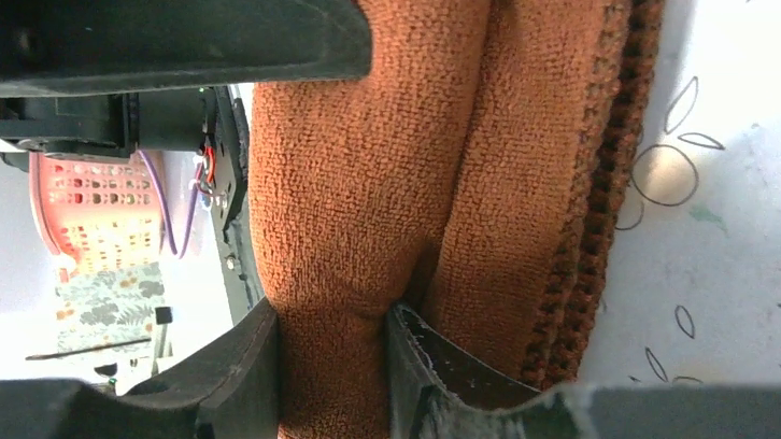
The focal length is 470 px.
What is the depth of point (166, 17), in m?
0.095
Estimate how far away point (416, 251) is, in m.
0.114
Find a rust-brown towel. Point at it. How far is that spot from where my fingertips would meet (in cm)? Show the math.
Where the fingertips would meet: pixel (335, 296), depth ≈ 14.9 cm
Rust-brown towel: pixel (432, 166), depth ≈ 10.5 cm
Ahead = object depth − fingertip depth = 10.5 − 14.9 = -4.4 cm
Right of the fingertips ≈ 2.2 cm
Down from the fingertips ≈ -3.4 cm
Distance = √(ahead² + right² + down²) = √((-4.4)² + 2.2² + (-3.4)²) = 6.0 cm
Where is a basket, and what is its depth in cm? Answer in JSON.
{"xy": [94, 199], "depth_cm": 67.1}
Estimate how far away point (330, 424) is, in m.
0.126
